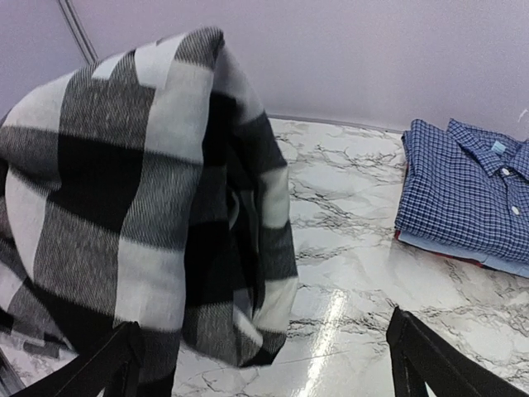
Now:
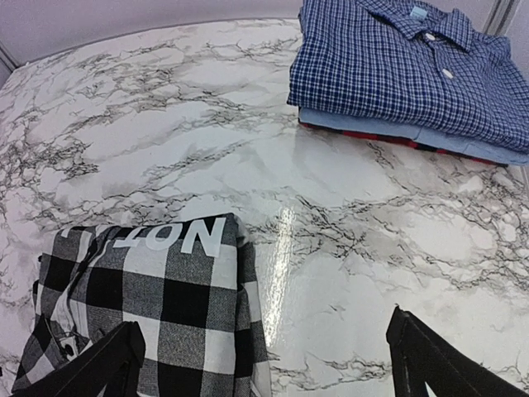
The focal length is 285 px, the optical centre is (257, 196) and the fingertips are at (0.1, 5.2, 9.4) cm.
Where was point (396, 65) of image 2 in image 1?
[478, 204]
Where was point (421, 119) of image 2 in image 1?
[490, 250]
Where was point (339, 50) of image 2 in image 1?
[438, 188]
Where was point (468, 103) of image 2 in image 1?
[526, 238]
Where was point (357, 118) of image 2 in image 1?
[443, 244]
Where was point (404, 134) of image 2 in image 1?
[475, 257]
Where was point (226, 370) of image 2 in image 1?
out of view
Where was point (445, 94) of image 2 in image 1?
[511, 231]
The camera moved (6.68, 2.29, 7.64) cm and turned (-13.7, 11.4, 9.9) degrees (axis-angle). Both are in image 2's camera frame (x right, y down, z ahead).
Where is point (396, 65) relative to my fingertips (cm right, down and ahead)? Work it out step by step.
In image 1: (478, 204)
Lens distortion: too large to triangulate
Depth by eye ≈ 23.0 cm
Right of the camera ≈ 13.2 cm
Down from the camera ≈ -12.4 cm
From the fingertips = (right, down, depth) − fingertips = (13.2, -12.4, 23.0) − (0.1, 5.2, 9.4) = (13.1, -17.6, 13.6) cm
If I closed now, would that point be between the fingertips? no
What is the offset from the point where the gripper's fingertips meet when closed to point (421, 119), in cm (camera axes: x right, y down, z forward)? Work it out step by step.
In image 1: (490, 250)
Lens distortion: too large to triangulate
Depth by eye ≈ 21.9 cm
Right of the camera ≈ 14.7 cm
Down from the camera ≈ -6.8 cm
From the fingertips = (right, down, depth) − fingertips = (14.7, -6.8, 21.9) − (0.1, 5.2, 9.4) = (14.6, -12.0, 12.5) cm
If I closed now, would that point be between the fingertips? no
